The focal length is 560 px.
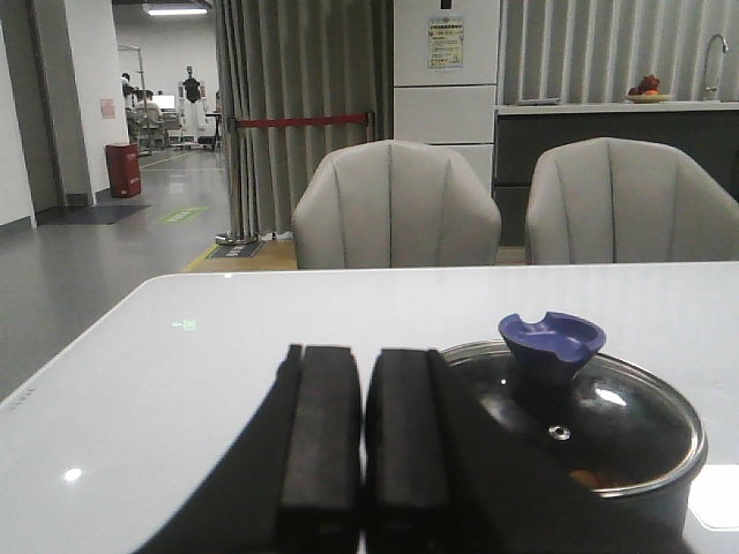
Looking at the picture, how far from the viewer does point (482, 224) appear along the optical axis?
1271 mm

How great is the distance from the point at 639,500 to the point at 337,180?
44.01 inches

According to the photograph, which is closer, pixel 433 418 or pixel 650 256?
pixel 433 418

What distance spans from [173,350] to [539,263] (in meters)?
0.855

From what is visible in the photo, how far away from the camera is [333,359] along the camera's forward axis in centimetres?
10.4

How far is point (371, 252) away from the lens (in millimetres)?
1362

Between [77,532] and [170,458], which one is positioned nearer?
[77,532]

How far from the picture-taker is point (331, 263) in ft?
4.293

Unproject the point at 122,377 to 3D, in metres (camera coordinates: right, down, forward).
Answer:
(-0.252, 0.129, 0.580)

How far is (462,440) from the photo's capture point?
7.9 centimetres

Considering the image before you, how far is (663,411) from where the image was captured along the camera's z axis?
333 mm

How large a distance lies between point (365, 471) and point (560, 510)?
30 mm

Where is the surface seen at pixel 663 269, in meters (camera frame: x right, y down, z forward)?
(0.456, 0.028, 0.888)

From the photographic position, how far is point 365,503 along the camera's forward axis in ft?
0.253

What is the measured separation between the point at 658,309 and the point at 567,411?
485mm

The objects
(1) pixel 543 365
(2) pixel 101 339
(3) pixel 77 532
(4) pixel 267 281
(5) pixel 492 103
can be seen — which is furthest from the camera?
(5) pixel 492 103

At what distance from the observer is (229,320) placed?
722mm

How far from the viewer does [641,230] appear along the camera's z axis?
1323 mm

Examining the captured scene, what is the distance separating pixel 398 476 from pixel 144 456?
1.429ft

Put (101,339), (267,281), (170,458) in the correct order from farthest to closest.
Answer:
(267,281), (101,339), (170,458)

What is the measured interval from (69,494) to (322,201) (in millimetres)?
934

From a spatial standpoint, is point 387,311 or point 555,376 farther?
point 387,311

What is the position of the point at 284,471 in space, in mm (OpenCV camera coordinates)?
(-11, 29, 75)
